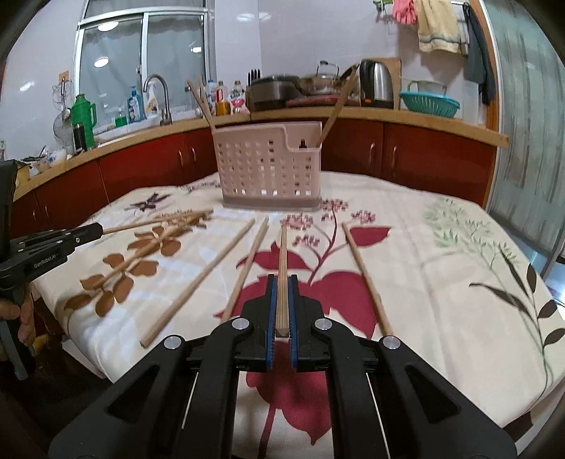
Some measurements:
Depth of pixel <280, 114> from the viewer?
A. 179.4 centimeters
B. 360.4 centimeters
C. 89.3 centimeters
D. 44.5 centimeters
C
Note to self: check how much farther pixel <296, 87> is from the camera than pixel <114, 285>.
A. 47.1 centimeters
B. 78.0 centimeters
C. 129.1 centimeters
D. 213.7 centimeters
B
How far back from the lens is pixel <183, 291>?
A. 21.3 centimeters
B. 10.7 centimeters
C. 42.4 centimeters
A
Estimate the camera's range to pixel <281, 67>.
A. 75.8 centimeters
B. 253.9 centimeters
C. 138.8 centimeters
C
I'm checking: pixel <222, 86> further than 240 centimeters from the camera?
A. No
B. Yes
A
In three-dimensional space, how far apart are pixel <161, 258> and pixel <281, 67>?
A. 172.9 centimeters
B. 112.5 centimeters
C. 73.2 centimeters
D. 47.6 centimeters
A
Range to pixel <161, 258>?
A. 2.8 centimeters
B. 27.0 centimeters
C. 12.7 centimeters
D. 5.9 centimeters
B
